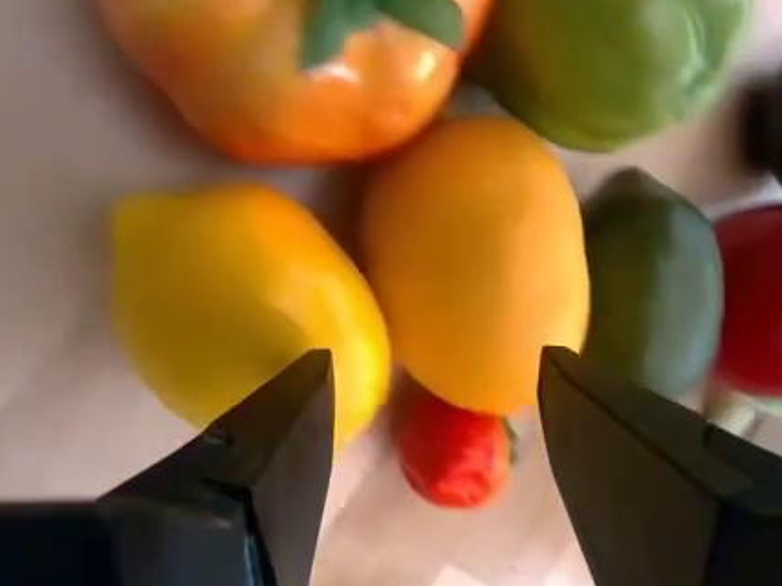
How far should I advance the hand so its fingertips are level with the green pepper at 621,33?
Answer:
~40 mm
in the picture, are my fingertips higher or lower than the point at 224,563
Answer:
higher
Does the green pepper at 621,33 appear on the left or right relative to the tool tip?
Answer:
right
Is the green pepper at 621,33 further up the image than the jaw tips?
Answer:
yes
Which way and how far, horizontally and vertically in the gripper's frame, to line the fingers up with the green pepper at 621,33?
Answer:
right: 42 mm; up: 61 mm
